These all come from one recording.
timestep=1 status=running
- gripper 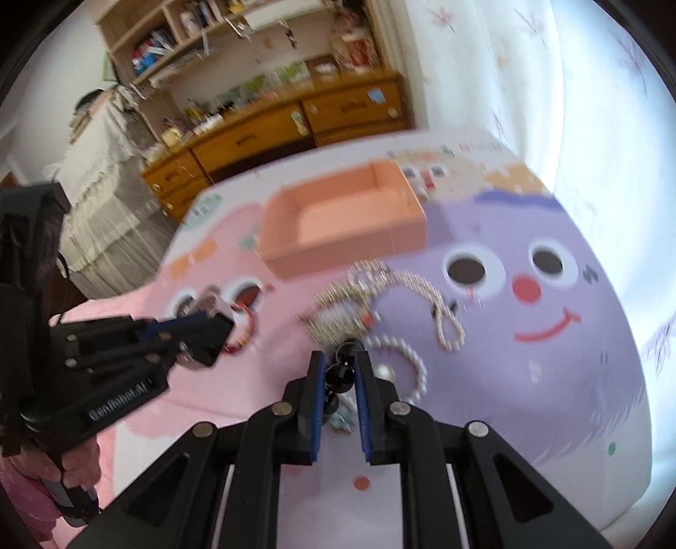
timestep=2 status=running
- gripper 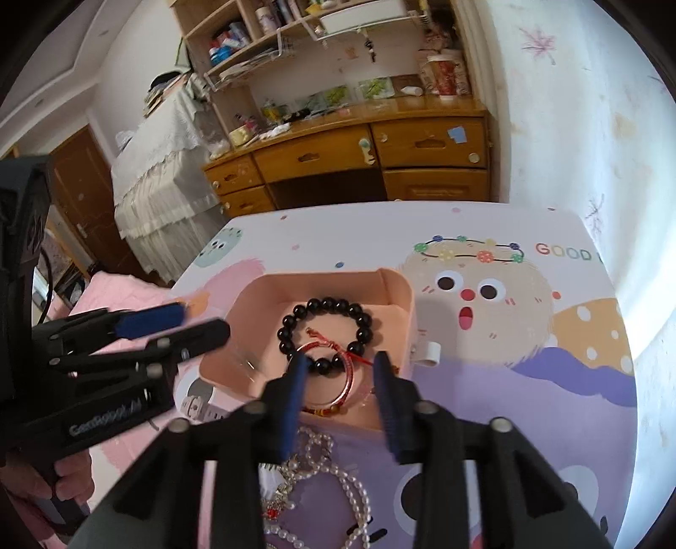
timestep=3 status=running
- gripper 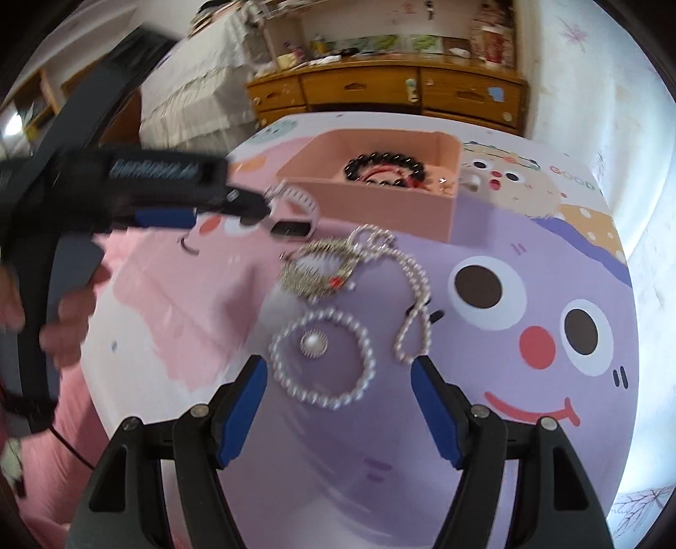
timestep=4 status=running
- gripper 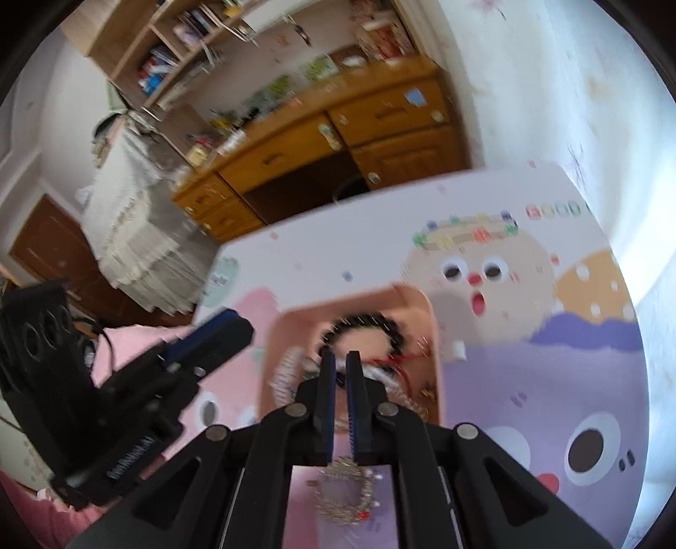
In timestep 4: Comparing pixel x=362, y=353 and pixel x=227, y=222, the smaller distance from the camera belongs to pixel x=362, y=353.
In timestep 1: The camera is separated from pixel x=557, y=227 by 0.227 m.
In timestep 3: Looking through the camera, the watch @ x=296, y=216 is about 0.266 m away.
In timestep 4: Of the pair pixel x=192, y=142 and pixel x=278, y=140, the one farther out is pixel x=192, y=142.
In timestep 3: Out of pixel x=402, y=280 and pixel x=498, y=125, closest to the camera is pixel x=402, y=280.
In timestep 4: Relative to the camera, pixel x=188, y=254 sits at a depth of 1.179 m.
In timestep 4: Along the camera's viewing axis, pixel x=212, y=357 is 0.122 m out.
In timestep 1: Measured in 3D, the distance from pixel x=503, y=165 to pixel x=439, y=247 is 0.221 m.
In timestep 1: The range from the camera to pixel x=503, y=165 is 0.312 m.
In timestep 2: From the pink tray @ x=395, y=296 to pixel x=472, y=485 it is 0.173 m.
